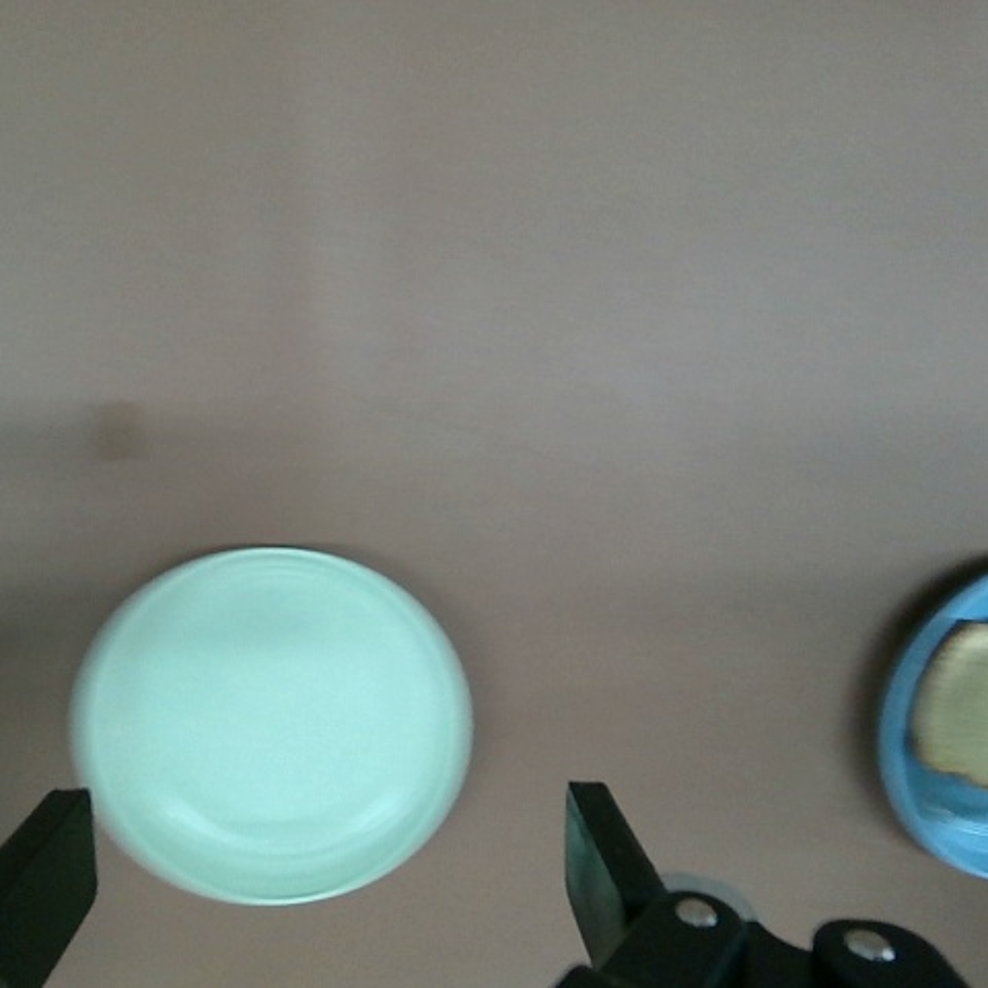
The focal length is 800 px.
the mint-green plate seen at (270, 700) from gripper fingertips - 275mm
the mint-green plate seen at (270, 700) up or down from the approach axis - down
